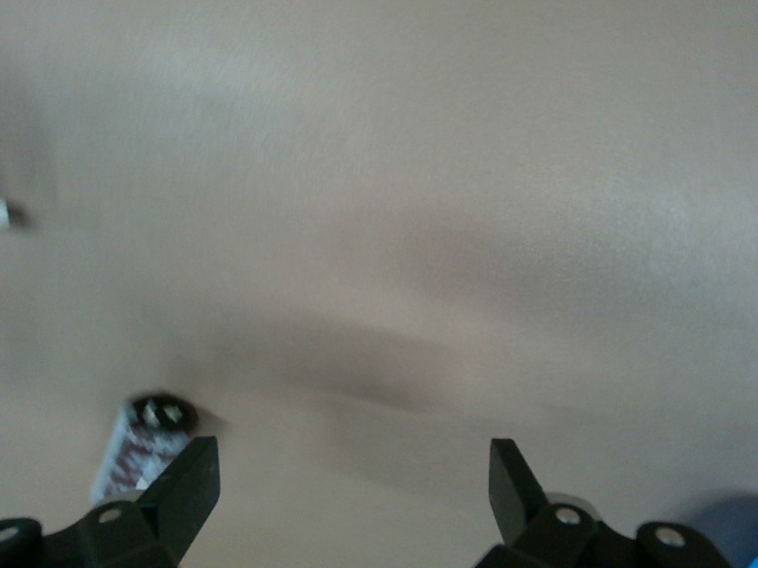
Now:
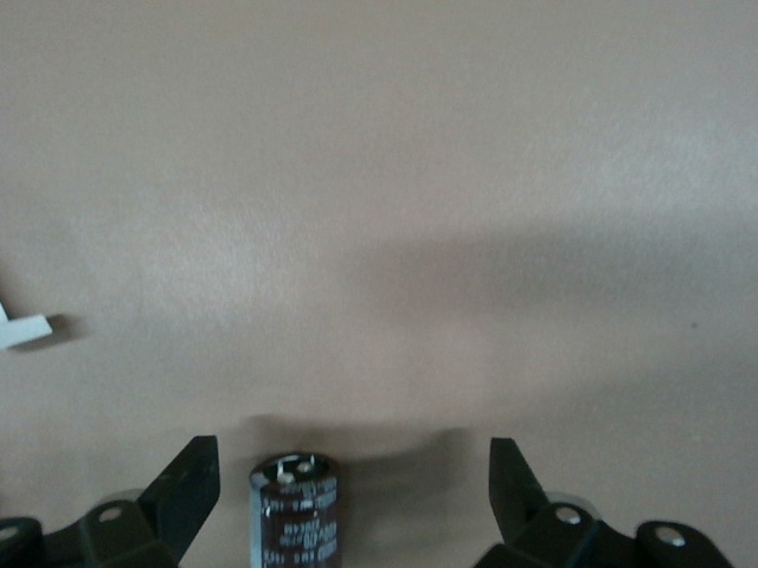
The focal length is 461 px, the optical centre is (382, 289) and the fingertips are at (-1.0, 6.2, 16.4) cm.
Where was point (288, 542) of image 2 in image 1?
[130, 464]
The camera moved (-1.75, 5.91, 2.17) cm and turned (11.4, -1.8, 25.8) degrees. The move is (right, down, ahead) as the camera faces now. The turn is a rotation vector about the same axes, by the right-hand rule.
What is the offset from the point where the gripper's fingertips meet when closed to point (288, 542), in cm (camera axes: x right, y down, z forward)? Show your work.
In image 1: (130, 464)
Lens distortion: small
Without the rotation = (130, 464) rotated by (-11.4, 1.8, -25.8) degrees = (251, 678)
Parallax in y = 678 - 542 = 136 px
Pixels from centre = 678 - 289 = 389 px
Depth = (focal length * move down - pixels from centre * move ahead) / parallax = (461 * 5.91 - 389 * 2.17) / 136 = (2724.51 - 844.13) / 136 = 1880.38 / 136 = 13.8 cm
Right of the camera ~ -2.9 cm
Down from the camera ~ 7.7 cm
Offset = (right, down, depth) - fingertips = (-2.9, 7.7, 13.8) - (-1.0, 6.2, 16.4) = (-1.9, 1.5, -2.6) cm
Between the fingers? maybe
